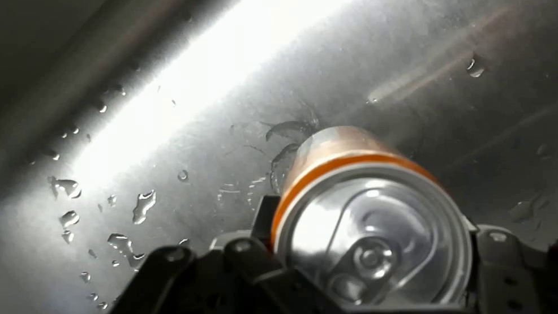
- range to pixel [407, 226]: 11.4 cm
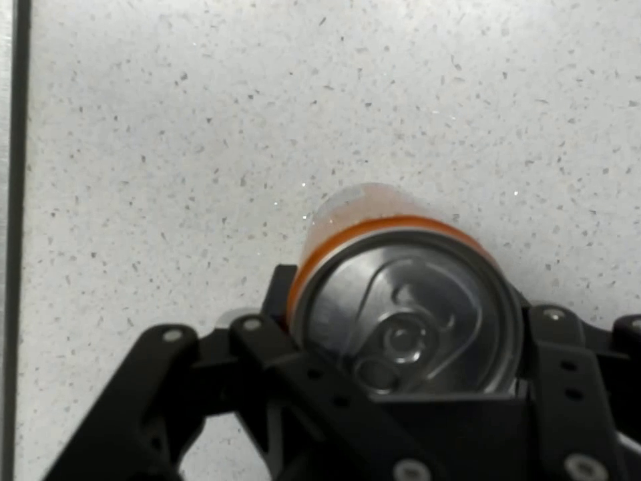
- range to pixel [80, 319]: 23.8 cm
